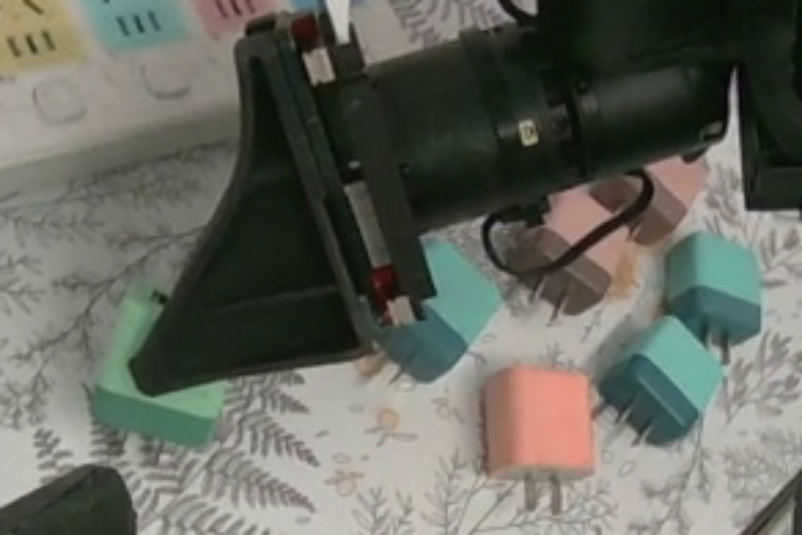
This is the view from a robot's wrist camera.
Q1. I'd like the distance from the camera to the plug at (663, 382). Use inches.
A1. 18.7 in, roughly.

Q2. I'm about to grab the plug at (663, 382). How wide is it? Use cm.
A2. Approximately 5.1 cm.

